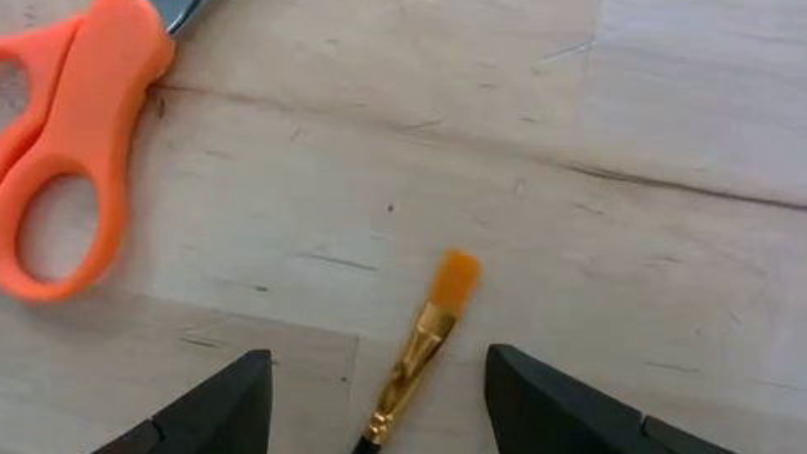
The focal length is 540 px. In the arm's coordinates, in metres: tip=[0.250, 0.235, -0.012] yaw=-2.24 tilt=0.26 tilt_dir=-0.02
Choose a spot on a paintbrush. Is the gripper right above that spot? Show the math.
Paintbrush: pixel (461, 269)
Spot straight below the gripper: (394, 365)
Offset right in the image ≈ 0.013 m
Offset up in the image ≈ 0.021 m
Image right, in the arm's axes = (cos(yaw), sin(yaw)) = (cos(-2.24), sin(-2.24)) = (-0.620, -0.784)
Image up, in the arm's axes = (-sin(yaw), cos(yaw)) = (0.784, -0.620)
Move = offset right * image right + offset up * image up = 0.013 * (-0.620, -0.784) + 0.021 * (0.784, -0.620) = (0.008, -0.023) m
New position = tip + move = (0.250, 0.235) + (0.008, -0.023) = (0.258, 0.212) m
Length of the move = sqrt(0.008^2 + (-0.023)^2) = 0.024 m
Lined up (within 0.02 m)? 0.024 >= 0.02, so no
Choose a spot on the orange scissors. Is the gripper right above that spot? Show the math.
Orange scissors: pixel (94, 60)
Spot straight below the gripper: (394, 365)
Offset right in the image ≈ -0.060 m
Offset up in the image ≈ 0.062 m
Image right, in the arm's axes = (cos(yaw), sin(yaw)) = (cos(-2.24), sin(-2.24)) = (-0.620, -0.784)
Image up, in the arm's axes = (-sin(yaw), cos(yaw)) = (0.784, -0.620)
Move = offset right * image right + offset up * image up = -0.060 * (-0.620, -0.784) + 0.062 * (0.784, -0.620) = (0.086, 0.009) m
New position = tip + move = (0.250, 0.235) + (0.086, 0.009) = (0.336, 0.244) m
Length of the move = sqrt(0.086^2 + 0.009^2) = 0.086 m
Lined up (within 0.02 m)? 0.086 >= 0.02, so no
